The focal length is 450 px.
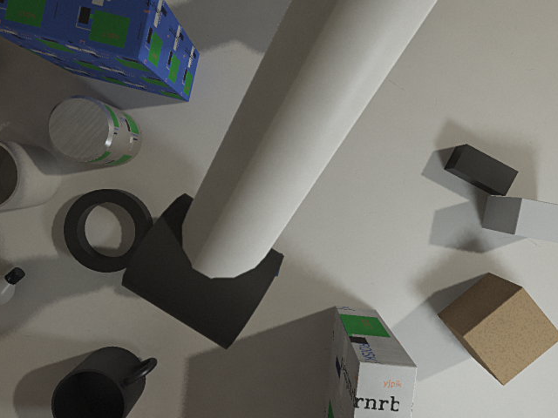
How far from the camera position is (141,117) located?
2.024ft

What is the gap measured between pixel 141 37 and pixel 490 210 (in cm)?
47.6

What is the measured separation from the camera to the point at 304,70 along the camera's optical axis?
0.676ft

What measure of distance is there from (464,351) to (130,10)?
58.7 centimetres

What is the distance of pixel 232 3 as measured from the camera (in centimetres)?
60.7

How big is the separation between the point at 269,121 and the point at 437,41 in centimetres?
47.7

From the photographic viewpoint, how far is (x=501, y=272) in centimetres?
62.3

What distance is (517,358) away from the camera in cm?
53.7

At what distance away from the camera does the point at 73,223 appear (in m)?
0.602

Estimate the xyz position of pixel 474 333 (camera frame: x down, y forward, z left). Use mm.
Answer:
(150, 536, -234)

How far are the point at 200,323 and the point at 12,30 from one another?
322mm

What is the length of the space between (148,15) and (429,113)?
1.259 ft

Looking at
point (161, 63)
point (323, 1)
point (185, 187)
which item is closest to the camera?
point (323, 1)

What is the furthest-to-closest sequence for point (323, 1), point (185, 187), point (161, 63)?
point (185, 187) > point (161, 63) > point (323, 1)

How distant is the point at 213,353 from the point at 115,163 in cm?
28.8

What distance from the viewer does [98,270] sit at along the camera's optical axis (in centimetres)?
60.5

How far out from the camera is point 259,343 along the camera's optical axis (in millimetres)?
632

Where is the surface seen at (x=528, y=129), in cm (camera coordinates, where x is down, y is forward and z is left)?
(-10.9, 61.1, -34.2)

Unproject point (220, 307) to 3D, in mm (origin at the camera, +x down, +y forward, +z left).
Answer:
(62, 287, 37)

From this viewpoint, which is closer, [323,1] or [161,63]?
[323,1]

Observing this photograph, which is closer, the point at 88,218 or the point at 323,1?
the point at 323,1

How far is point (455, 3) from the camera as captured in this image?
0.603 m
